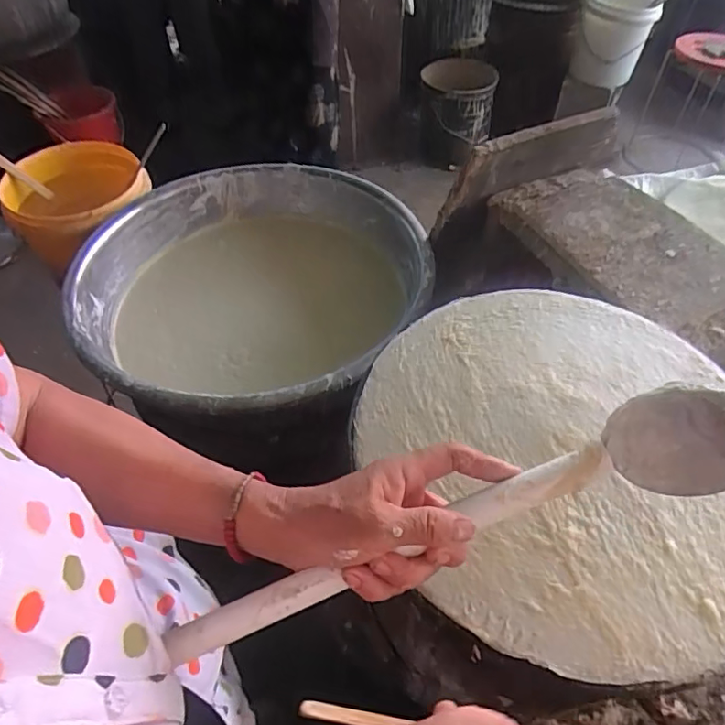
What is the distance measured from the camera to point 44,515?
25.8 centimetres

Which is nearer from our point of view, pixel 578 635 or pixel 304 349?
pixel 578 635

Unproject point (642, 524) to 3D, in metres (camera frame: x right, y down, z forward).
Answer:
(0.230, 0.133, 0.452)

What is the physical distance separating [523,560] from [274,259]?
2.688 ft

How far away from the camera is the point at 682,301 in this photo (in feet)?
2.264

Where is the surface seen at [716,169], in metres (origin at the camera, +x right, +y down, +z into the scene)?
(0.683, -0.372, 1.063)

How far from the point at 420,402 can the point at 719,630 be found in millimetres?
290

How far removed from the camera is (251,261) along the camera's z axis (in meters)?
1.108

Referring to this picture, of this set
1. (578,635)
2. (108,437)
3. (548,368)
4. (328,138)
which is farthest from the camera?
(328,138)

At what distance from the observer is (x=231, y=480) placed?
1.116ft

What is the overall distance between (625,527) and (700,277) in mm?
425

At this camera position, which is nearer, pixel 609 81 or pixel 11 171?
pixel 11 171

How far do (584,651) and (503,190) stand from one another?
26.47 inches

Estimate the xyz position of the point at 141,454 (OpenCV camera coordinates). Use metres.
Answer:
(-0.136, 0.057, 0.339)

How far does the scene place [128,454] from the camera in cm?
33.7

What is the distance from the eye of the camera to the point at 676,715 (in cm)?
46.1

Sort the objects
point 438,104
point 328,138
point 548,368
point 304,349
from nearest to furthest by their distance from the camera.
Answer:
1. point 548,368
2. point 304,349
3. point 328,138
4. point 438,104

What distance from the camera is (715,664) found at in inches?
15.69

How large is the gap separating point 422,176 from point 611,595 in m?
2.164

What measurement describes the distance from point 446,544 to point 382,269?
0.743 metres

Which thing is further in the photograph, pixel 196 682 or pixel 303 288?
pixel 303 288

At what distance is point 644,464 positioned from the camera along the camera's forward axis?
362 millimetres

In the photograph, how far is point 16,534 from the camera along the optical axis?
9.32 inches
